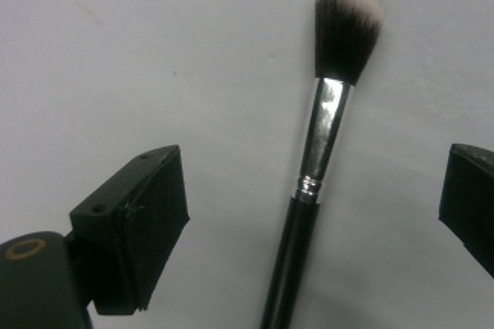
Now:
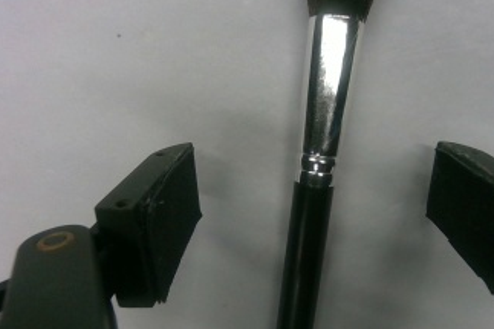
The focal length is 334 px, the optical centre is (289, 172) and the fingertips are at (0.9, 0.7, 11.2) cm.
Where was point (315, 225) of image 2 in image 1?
[302, 230]
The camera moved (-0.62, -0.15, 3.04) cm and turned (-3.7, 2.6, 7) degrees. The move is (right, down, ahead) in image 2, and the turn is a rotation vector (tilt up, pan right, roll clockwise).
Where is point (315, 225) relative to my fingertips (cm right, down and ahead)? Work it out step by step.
Same point in image 1: (302, 230)
Lens distortion: small
With the camera's turn undone = (302, 230) rotated by (3.7, -2.6, -7) degrees = (292, 207)
Disparity in x = 292 - 315 = -23 px
Pixels from centre = 292 - 289 = 3 px
Depth = (focal length × move right - pixels from centre × move ahead) / disparity = (334 × (-0.62) - 3 × 3.04) / (-23) = (-207.08 - 9.12) / (-23) = -216.2 / (-23) = 9.4 cm
Right of the camera = (x - centre x) × depth / focal length = (315 - 289) × 9.4 / 334 = 0.7 cm
Down from the camera = (y - centre y) × depth / focal length = (225 - 172) × 9.4 / 334 = 1.5 cm
Offset = (right, down, depth) - fingertips = (0.7, 1.5, 9.4) - (0.9, 0.7, 11.2) = (-0.2, 0.8, -1.8) cm
Would the fingertips close on that exact spot? yes
